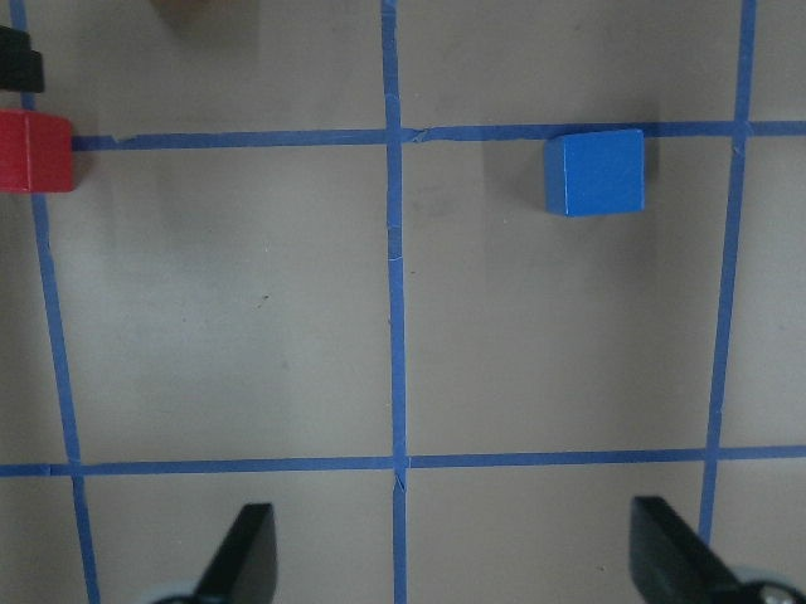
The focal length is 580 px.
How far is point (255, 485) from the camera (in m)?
0.447
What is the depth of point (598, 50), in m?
0.389
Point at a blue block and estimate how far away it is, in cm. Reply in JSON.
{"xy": [595, 170], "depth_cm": 35.6}
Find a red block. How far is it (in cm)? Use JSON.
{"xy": [34, 139], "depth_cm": 35.6}
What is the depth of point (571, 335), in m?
0.427
